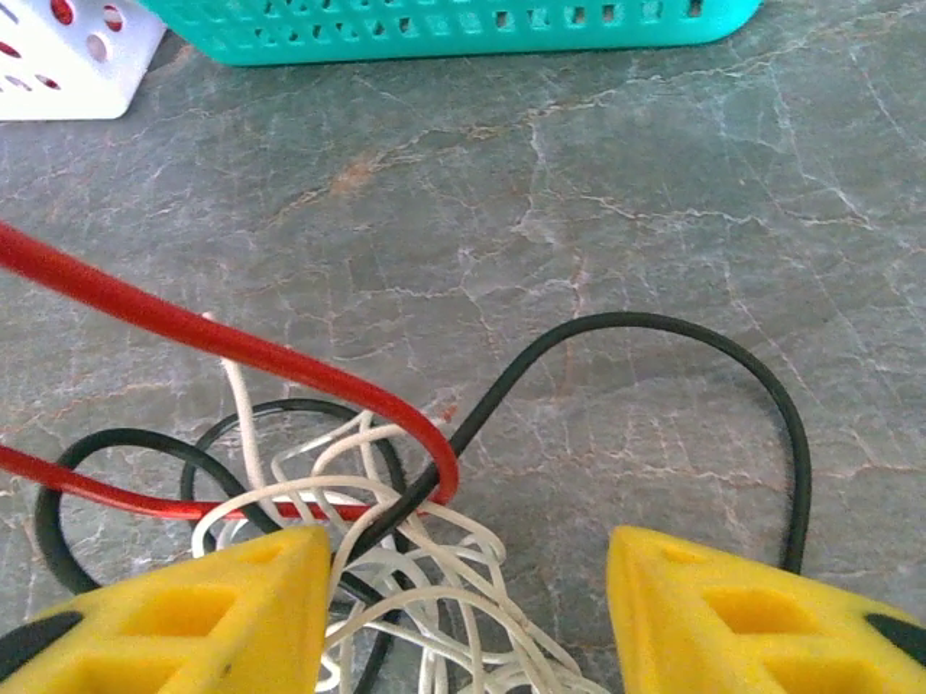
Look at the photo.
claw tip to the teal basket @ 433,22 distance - 156 mm
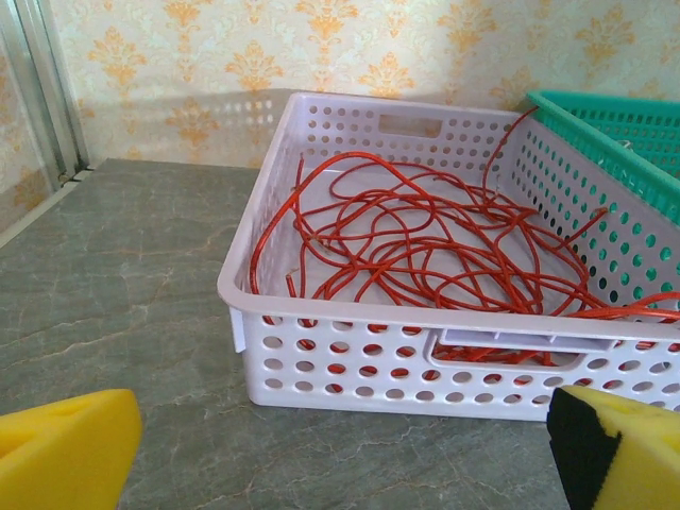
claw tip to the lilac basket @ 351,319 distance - 69 mm
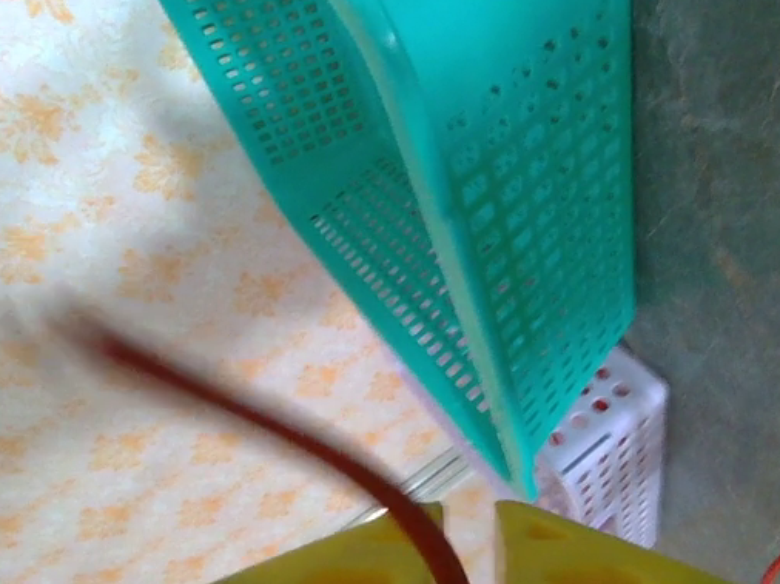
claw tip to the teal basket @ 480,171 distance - 94 mm
